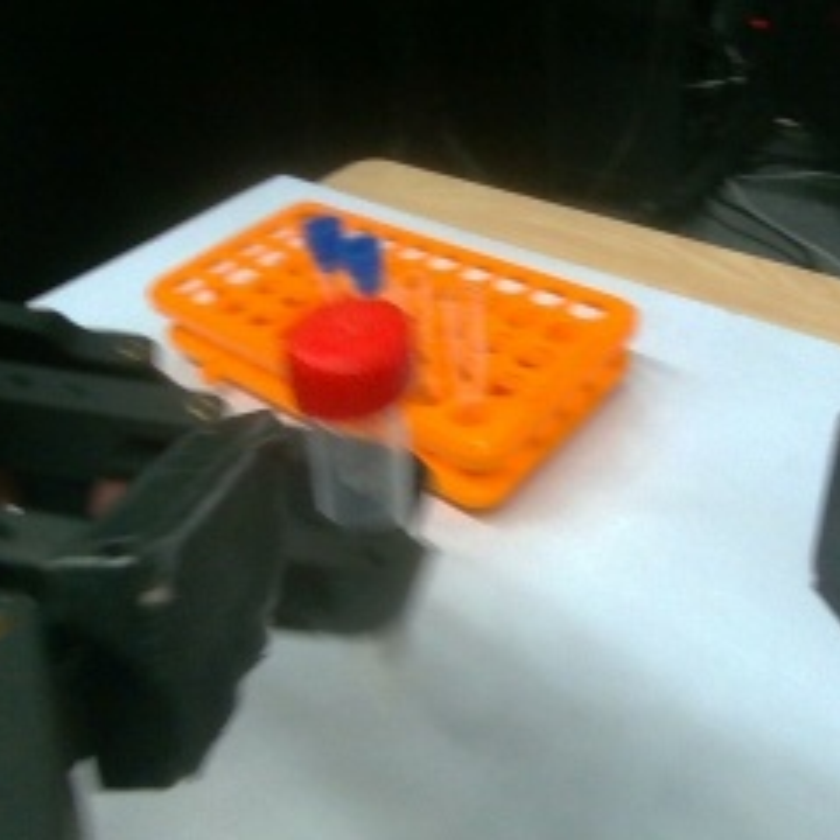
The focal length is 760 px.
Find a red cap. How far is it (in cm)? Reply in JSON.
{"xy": [348, 358], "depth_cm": 11.1}
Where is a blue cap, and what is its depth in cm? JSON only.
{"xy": [358, 246], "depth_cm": 29.3}
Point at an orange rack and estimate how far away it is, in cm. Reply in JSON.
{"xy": [523, 334], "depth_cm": 35.0}
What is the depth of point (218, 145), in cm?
125.3
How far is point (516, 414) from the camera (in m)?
0.31
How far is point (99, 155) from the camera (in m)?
1.06
